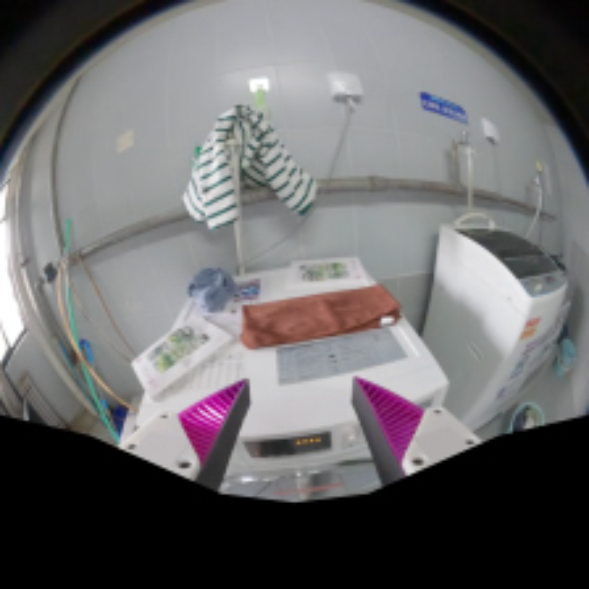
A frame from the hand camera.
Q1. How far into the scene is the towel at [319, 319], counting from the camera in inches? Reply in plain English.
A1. Seen from the camera, the towel at [319, 319] lies at a depth of 19.8 inches.

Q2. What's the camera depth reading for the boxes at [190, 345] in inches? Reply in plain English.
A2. Measured from the camera, the boxes at [190, 345] is 19.2 inches away.

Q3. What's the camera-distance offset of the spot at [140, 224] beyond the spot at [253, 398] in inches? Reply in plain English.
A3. Along the optical axis, the spot at [140, 224] is offset behind the spot at [253, 398] by 10.4 inches.

